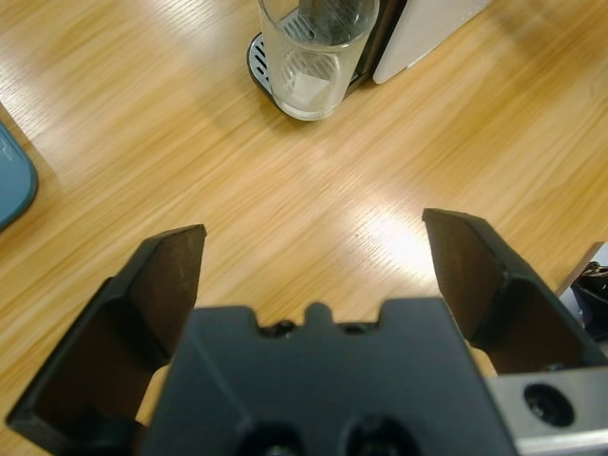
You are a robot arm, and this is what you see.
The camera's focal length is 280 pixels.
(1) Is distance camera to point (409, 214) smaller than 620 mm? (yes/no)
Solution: Yes.
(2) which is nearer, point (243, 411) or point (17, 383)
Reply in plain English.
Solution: The nearer to the camera, of point (243, 411) and point (17, 383), is point (243, 411).
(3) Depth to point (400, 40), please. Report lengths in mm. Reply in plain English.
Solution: The range from the camera to point (400, 40) is 218 mm.
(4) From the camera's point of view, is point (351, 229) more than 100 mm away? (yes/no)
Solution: Yes.
